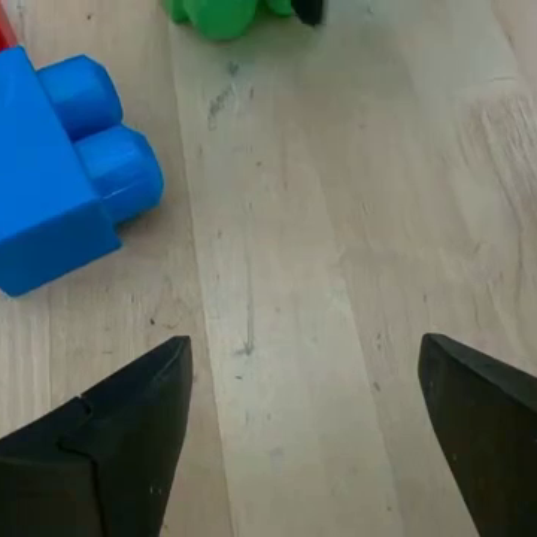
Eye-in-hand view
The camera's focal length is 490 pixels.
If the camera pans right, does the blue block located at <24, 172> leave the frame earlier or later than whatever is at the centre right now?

earlier

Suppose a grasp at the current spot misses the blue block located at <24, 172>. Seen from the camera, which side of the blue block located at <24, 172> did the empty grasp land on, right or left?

right

